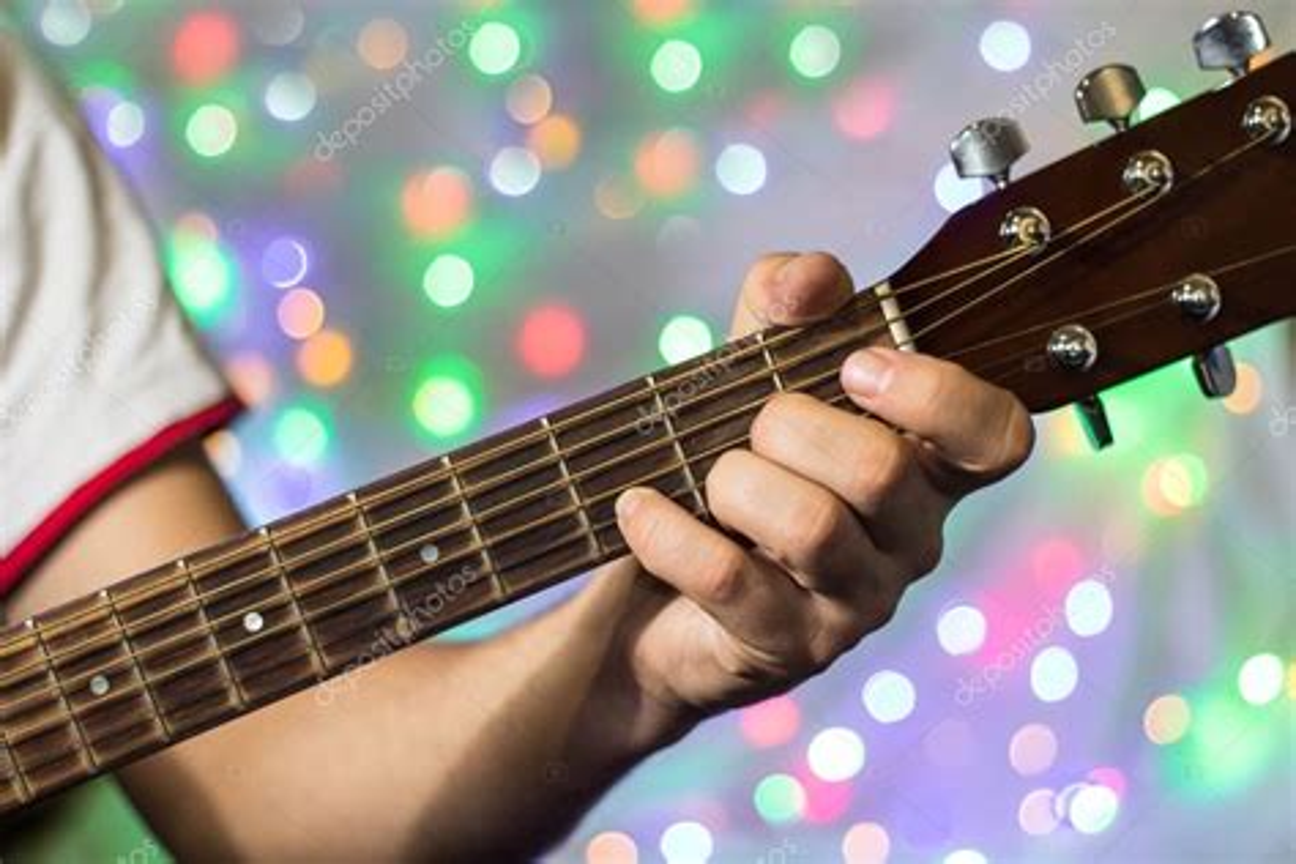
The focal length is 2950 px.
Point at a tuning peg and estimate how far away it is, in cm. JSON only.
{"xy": [988, 149], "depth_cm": 81.7}
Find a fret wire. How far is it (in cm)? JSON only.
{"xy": [296, 605], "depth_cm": 86.6}
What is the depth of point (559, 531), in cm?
84.7
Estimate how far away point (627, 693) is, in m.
0.94
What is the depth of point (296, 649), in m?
0.87
